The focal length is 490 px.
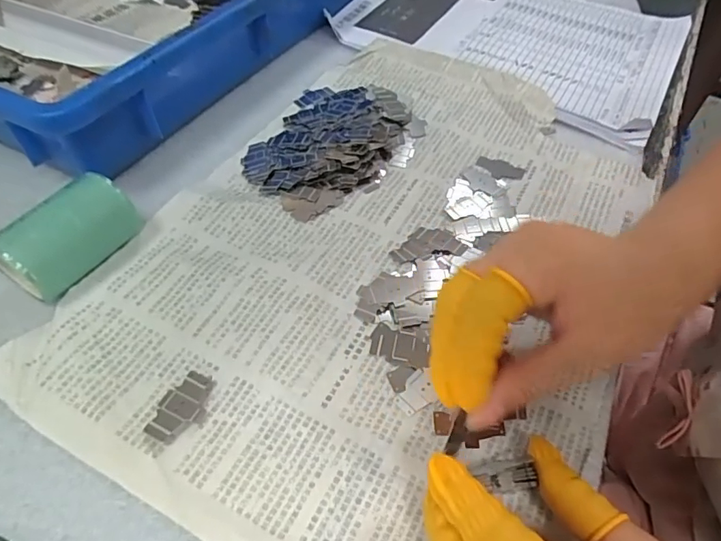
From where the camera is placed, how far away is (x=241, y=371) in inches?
9.50

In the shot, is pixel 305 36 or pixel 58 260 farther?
pixel 305 36

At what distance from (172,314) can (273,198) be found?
0.324 feet

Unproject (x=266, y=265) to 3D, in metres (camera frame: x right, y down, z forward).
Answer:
(-0.054, -0.002, 0.280)

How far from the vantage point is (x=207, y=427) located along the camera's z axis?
0.733 feet

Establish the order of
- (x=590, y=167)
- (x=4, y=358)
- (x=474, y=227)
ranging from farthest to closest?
1. (x=590, y=167)
2. (x=474, y=227)
3. (x=4, y=358)

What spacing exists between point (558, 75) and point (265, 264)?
1.022 feet

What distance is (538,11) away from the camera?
48.7 cm

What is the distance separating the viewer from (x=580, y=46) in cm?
44.8

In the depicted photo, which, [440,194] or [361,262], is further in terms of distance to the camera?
[440,194]

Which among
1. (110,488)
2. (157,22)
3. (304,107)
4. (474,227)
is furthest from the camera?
(157,22)

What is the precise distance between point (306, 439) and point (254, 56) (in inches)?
11.96

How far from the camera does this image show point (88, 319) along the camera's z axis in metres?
0.254

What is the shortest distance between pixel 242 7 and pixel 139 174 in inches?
5.31

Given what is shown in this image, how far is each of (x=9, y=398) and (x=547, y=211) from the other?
0.318m

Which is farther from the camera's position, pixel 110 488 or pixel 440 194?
pixel 440 194

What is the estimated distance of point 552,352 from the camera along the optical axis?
0.192 m

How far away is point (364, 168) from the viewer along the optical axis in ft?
1.082

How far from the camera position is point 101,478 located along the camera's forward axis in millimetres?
209

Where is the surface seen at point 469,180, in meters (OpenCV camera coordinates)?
(0.076, -0.062, 0.336)

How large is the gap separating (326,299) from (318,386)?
2.05 inches

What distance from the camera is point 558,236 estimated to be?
20.1 cm

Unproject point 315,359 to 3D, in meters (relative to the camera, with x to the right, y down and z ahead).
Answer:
(-0.023, 0.046, 0.248)
